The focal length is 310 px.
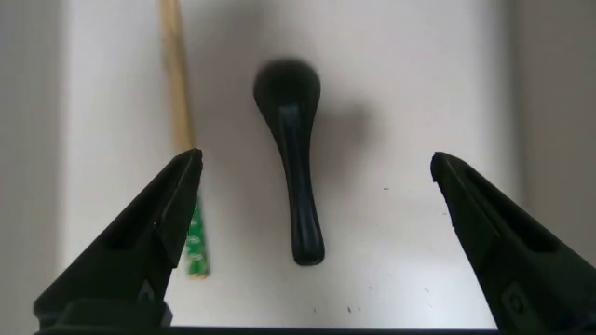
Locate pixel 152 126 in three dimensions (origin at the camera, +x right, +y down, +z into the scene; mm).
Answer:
(-105, -29, 223)

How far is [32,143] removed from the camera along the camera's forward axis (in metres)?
0.194

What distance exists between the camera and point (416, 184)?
0.220 m

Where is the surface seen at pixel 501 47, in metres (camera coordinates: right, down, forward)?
(0.150, -0.086, 0.220)

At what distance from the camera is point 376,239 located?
21.6 centimetres

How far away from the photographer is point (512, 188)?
0.214 metres

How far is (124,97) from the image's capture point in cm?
22.4

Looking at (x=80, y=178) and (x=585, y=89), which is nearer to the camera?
(x=585, y=89)

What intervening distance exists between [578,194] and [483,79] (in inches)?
3.87

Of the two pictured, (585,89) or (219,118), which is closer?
(585,89)

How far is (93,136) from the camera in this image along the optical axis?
22.0 centimetres

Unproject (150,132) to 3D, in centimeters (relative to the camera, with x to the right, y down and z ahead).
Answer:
(-10.6, -2.4, 22.2)

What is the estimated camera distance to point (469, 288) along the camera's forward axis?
21.0 centimetres

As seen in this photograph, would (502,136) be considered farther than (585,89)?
Yes

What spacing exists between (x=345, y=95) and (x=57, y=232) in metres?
0.226

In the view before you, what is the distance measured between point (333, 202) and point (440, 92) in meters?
0.114

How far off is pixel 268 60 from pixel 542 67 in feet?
0.597

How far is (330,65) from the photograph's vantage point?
9.08 inches

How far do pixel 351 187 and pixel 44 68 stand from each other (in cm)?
22.6

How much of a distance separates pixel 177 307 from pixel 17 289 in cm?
9.2

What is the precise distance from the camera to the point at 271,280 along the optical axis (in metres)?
0.214
